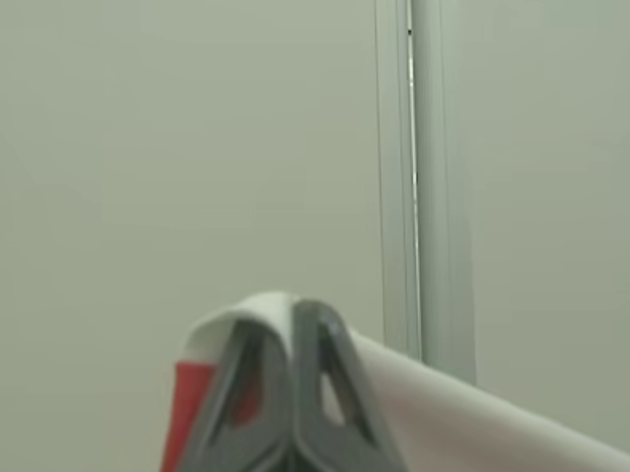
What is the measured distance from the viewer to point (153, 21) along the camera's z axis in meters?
0.566

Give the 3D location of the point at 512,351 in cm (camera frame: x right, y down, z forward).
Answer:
(15.3, 9.0, 60.4)

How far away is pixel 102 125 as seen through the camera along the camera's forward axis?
0.535 metres

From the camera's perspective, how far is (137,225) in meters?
0.528

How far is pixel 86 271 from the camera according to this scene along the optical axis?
1.670 feet

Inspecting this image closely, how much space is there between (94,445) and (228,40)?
30.4 cm

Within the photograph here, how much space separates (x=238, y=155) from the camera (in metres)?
0.565

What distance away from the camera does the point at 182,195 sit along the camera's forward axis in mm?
544

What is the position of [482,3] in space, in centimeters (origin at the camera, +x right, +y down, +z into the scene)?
(14.1, -19.6, 66.9)

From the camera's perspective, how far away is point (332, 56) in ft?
2.007

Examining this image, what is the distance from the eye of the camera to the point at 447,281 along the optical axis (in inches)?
23.62

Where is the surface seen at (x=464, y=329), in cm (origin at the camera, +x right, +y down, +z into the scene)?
(11.4, 7.2, 59.6)

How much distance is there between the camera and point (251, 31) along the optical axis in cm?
59.1
